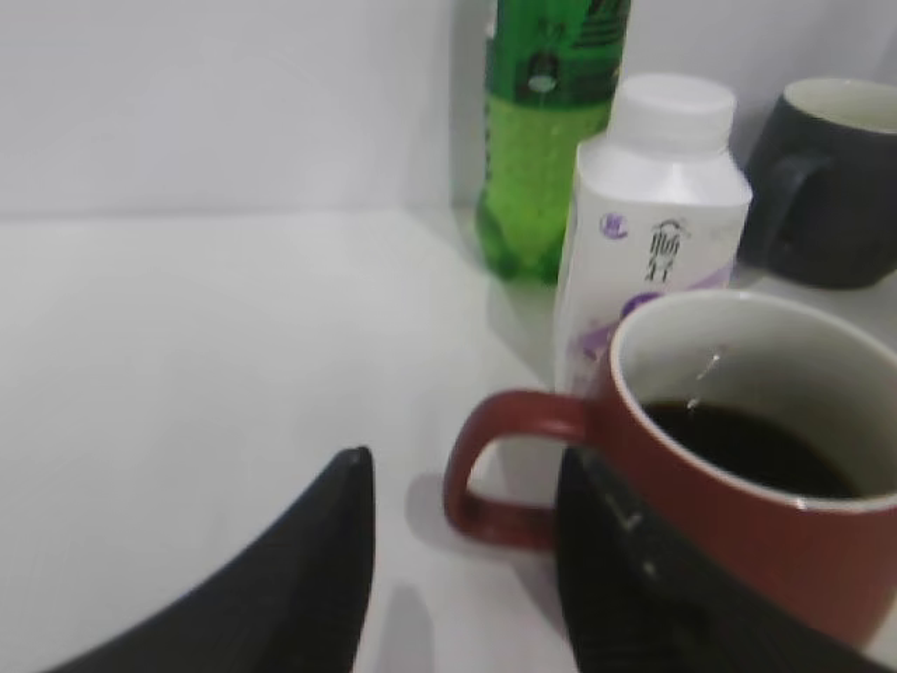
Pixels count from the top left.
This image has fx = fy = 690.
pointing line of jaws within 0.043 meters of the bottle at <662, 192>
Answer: no
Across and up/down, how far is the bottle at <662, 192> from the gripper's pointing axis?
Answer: 0.066 meters right, 0.032 meters up
